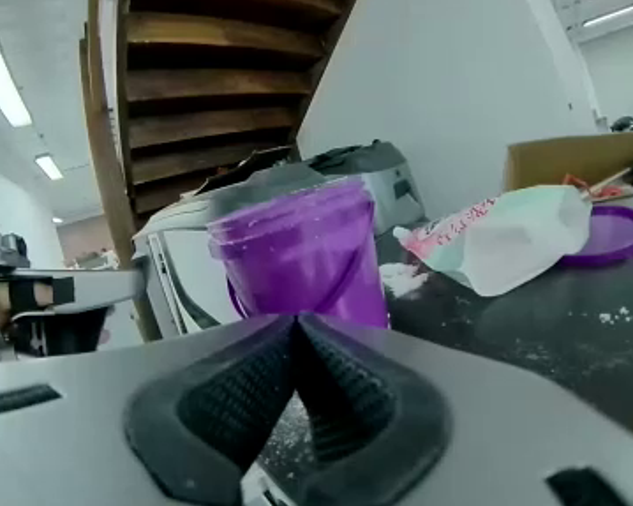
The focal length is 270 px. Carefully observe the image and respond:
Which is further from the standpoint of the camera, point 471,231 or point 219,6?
point 219,6

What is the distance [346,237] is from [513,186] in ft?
2.74

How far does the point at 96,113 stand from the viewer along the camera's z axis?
1.14 meters

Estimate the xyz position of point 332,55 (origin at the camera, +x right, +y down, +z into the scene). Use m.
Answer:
(0.119, -1.248, 1.392)

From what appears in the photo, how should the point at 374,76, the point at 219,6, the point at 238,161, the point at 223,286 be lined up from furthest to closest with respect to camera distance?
the point at 238,161 > the point at 374,76 > the point at 219,6 > the point at 223,286

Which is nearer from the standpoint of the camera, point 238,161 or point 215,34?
point 215,34

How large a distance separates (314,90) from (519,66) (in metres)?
1.26

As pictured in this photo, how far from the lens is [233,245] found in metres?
0.21

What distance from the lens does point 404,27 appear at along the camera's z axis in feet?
3.49

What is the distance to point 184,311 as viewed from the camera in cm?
68.7

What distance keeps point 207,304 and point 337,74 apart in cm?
155.8

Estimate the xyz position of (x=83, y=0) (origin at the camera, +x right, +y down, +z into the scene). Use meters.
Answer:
(-1.321, -1.309, 0.724)

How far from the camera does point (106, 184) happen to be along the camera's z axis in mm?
1243

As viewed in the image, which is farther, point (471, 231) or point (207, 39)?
point (207, 39)

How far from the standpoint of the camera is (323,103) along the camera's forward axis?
1613mm

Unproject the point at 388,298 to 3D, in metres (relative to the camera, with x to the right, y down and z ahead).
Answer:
(0.095, 0.062, 0.357)

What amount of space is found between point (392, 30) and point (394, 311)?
152.6cm

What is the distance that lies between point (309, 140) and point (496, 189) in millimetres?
1287

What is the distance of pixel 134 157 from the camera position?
1286 millimetres

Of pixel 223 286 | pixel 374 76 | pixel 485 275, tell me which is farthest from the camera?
pixel 374 76

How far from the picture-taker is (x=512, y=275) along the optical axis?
0.860 ft

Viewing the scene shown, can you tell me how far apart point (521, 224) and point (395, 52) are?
4.665ft

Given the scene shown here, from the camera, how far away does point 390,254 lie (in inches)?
19.44
